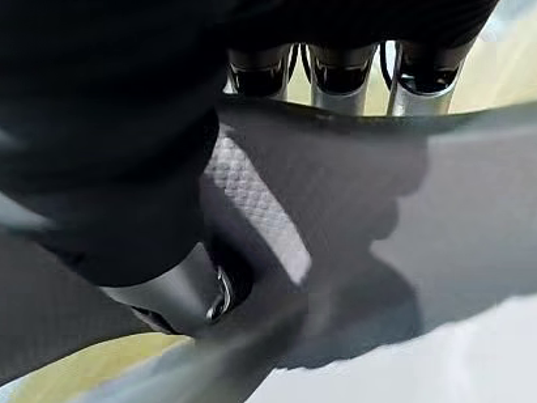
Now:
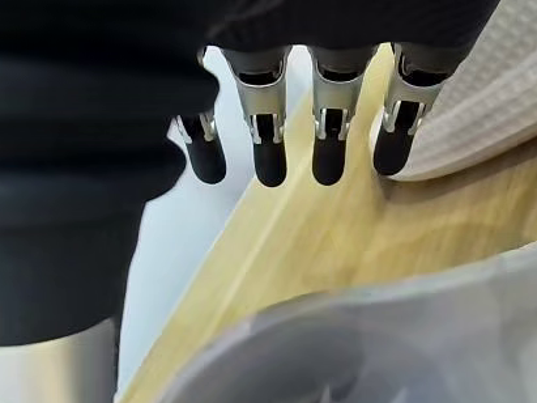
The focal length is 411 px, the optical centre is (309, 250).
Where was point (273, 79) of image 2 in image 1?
on the gripper
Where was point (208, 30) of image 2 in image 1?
on the gripper
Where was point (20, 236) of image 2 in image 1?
on the gripper
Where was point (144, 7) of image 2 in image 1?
on the gripper
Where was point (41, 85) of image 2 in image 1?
on the gripper
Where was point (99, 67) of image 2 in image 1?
on the gripper
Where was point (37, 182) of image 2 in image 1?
on the gripper
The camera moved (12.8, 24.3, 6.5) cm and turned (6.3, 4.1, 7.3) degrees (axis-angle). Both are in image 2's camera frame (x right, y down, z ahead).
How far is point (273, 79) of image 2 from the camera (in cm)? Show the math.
Match in image 1: it moves with the camera, so can't triangulate
Depth ≈ 13.2 cm
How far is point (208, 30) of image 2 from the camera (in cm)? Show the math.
Match in image 1: it moves with the camera, so can't triangulate
Depth ≈ 5.4 cm
